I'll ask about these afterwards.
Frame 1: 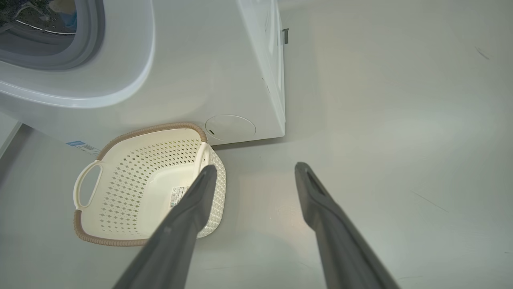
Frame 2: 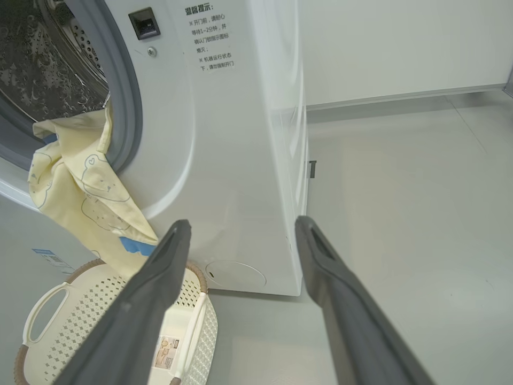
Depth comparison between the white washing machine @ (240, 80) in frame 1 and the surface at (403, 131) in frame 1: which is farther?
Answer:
The surface at (403, 131) in frame 1, by depth.
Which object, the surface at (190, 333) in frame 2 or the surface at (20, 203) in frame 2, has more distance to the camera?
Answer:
Probably the surface at (20, 203) in frame 2.
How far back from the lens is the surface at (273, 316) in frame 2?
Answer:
That's 48.5 cm.
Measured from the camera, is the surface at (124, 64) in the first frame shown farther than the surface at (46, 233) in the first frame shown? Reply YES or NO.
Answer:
NO
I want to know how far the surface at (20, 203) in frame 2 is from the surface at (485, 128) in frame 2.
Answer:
Best guess: 111.5 cm.
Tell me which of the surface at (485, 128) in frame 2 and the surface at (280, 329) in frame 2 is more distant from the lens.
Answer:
the surface at (485, 128) in frame 2
